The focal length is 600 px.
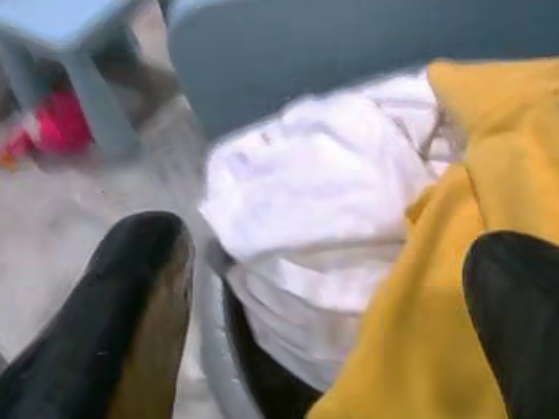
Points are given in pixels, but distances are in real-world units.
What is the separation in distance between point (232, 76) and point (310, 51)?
56mm

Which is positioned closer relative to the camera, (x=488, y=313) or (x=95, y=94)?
(x=488, y=313)

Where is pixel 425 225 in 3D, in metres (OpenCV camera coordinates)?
(0.051, 0.006, 0.208)

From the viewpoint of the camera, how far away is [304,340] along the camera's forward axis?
27.2cm

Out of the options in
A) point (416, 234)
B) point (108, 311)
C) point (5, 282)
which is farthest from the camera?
point (5, 282)

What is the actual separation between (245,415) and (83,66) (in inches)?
34.75

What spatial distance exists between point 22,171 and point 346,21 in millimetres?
1009

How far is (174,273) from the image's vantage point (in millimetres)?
91

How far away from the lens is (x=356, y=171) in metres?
0.275

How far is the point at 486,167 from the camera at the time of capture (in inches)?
8.48

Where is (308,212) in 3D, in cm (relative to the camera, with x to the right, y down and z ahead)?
(1.3, 0.1, 27.6)

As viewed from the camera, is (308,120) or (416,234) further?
(308,120)

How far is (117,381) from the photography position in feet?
0.208

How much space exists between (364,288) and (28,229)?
39.45 inches

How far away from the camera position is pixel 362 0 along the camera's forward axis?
37.6cm

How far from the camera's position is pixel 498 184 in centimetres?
20.8

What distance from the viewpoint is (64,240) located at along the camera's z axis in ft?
3.590
